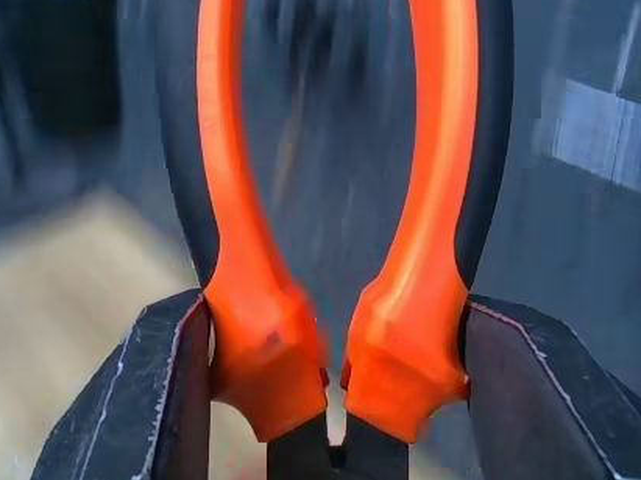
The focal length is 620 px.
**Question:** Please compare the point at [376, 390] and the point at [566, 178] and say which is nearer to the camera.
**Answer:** The point at [376, 390]

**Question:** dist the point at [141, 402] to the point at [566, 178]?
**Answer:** 219 mm

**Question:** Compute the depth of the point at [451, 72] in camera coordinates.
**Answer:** 89 mm

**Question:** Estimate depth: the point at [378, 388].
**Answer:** 90 mm

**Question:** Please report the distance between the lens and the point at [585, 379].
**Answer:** 70 mm

